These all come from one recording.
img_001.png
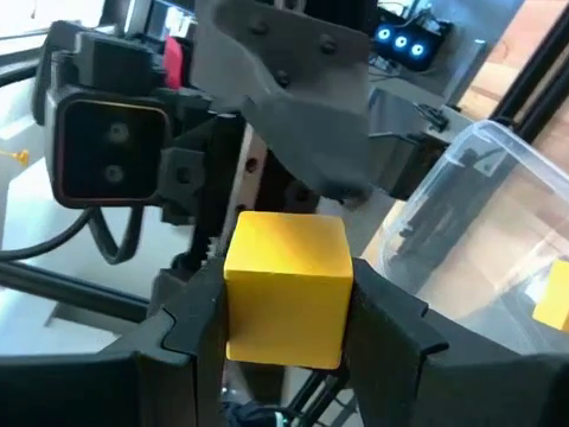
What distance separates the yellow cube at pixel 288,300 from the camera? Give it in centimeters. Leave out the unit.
9.5
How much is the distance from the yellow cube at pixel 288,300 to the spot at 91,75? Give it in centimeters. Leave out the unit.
13.2
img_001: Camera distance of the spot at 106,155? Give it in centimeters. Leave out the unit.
15.5
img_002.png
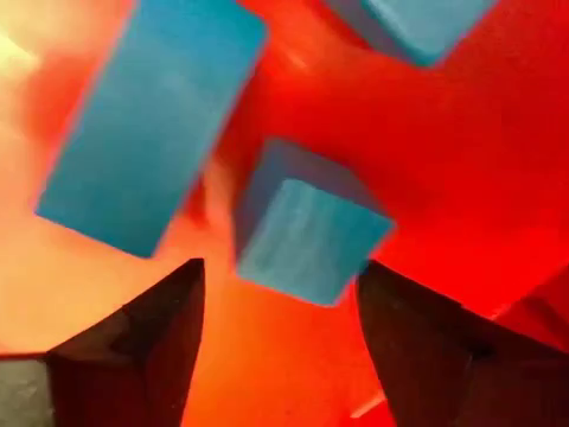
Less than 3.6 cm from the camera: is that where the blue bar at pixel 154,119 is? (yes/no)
no
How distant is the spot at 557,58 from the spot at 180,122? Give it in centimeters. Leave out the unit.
10.9
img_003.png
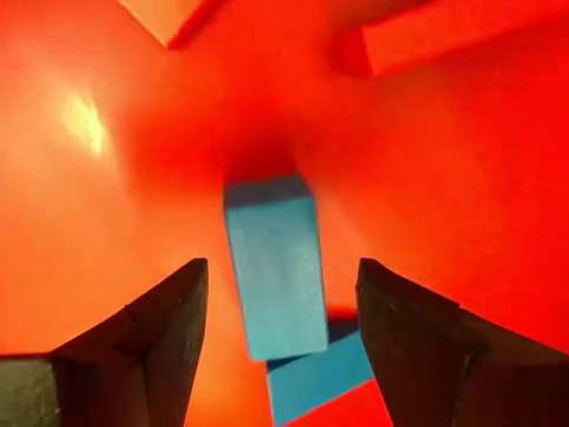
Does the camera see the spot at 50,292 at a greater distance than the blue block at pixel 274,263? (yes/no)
yes
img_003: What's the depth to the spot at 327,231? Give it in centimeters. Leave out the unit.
16.2
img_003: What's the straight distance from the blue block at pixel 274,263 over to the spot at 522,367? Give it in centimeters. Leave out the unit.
8.5
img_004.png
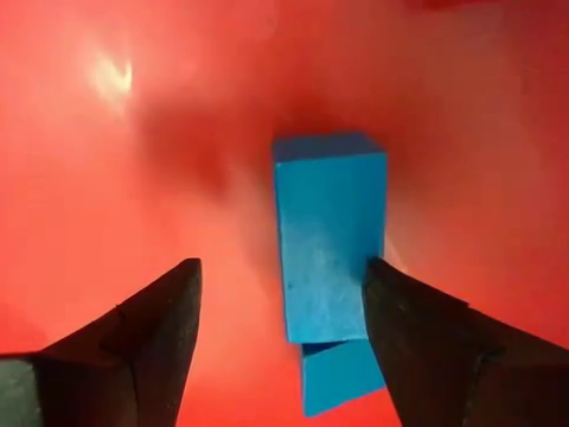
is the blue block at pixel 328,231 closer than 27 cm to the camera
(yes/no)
yes
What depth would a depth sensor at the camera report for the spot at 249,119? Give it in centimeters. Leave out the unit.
12.8
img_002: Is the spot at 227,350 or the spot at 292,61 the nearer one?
spot at 292,61
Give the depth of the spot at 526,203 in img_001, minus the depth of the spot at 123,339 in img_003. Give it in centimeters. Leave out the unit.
42.4
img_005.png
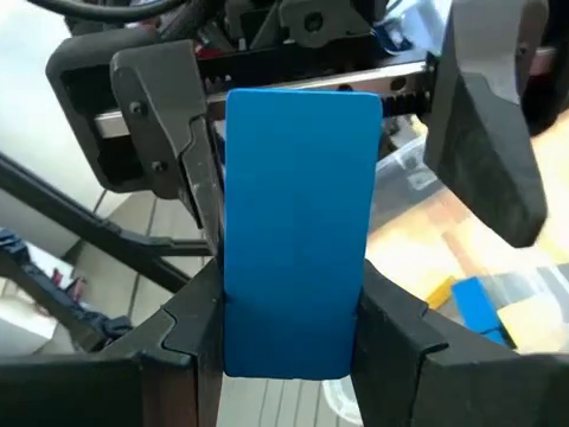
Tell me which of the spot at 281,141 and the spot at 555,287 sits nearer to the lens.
spot at 281,141
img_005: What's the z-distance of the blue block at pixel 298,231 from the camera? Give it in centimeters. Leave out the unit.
8.1
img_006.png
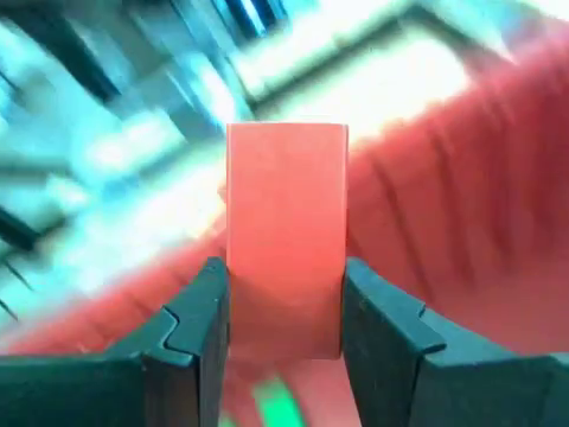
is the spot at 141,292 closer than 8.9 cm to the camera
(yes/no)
no
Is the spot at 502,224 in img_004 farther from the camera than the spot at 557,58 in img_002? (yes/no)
yes
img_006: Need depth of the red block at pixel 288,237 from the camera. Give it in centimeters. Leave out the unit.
9.6
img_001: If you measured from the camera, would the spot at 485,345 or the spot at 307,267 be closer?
spot at 485,345
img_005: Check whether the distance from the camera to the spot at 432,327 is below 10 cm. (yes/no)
yes
